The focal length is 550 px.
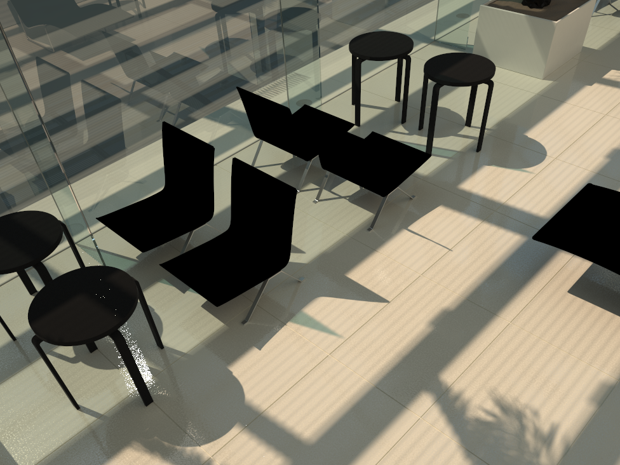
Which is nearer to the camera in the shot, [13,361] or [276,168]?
[13,361]

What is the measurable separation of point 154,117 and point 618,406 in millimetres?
4478

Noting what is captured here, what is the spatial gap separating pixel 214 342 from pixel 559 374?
2502 millimetres

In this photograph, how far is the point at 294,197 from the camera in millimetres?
4139

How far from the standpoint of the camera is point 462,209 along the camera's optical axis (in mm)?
5284

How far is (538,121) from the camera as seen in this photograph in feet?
21.1

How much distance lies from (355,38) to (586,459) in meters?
4.88

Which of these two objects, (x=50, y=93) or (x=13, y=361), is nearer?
(x=13, y=361)

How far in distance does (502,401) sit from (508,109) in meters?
4.08

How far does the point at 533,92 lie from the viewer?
6978 millimetres

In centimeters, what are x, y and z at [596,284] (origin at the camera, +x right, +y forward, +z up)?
(227, 442, -42)

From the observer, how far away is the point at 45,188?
480cm

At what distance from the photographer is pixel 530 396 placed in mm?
3621

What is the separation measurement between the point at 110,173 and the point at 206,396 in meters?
2.47

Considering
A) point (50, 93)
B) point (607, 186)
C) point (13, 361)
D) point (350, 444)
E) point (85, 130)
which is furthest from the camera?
point (607, 186)

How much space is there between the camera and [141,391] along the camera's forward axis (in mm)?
3612

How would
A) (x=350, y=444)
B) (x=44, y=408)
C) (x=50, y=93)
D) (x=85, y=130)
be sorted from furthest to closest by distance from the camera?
1. (x=85, y=130)
2. (x=50, y=93)
3. (x=44, y=408)
4. (x=350, y=444)

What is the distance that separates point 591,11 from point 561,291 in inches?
180

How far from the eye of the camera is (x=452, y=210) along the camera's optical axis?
5274mm

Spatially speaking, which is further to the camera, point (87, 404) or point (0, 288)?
point (0, 288)

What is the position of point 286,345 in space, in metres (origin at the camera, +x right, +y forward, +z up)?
(-0.17, 4.09, -0.84)

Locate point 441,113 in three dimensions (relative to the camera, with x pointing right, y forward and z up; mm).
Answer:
(1509, 6713, 1333)

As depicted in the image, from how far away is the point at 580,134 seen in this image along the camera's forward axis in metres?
6.18
